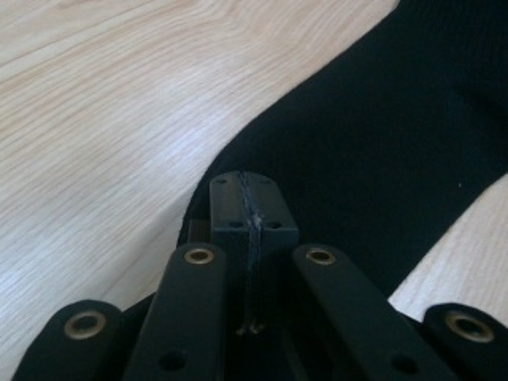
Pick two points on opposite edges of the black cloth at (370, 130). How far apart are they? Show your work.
Physical size ≈ 7.6 cm
Edges: (316, 73), (454, 220)
Size in pixels = √((454 − 316)² + (220 − 73)²) = 202 px
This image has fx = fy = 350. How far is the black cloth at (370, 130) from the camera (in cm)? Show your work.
Distance from the camera = focal length × physical size / size in pixels = 350 × 7.6 / 202 = 13.2 cm
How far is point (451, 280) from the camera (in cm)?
11.5
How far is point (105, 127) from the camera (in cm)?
12.3
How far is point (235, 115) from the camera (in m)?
0.13
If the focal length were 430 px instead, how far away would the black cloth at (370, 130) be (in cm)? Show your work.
Distance from the camera = focal length × physical size / size in pixels = 430 × 7.6 / 202 = 16.2 cm
